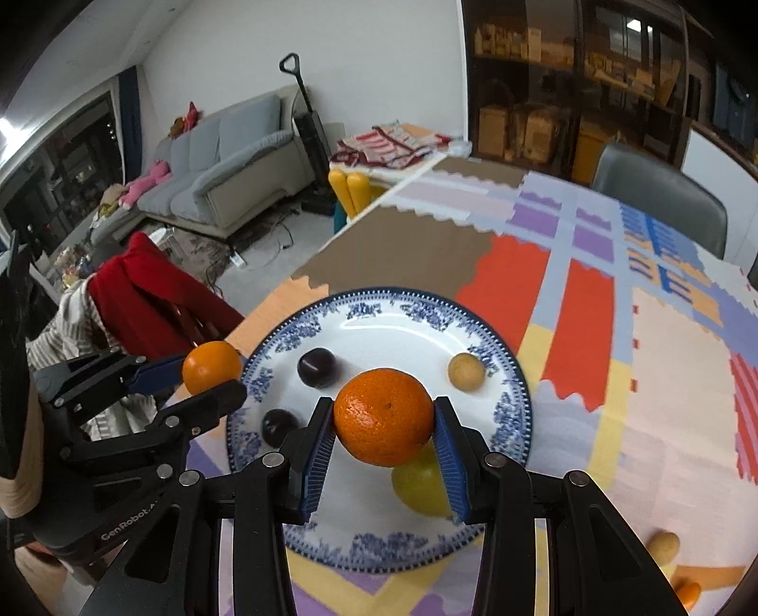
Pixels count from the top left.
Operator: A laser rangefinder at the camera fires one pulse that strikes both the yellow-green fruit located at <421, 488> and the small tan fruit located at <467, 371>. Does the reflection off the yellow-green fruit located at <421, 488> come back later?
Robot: no
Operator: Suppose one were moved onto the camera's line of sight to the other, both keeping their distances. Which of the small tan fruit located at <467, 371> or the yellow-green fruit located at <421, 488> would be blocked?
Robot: the small tan fruit
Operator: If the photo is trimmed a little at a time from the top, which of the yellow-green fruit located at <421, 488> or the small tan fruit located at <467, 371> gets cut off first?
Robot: the small tan fruit
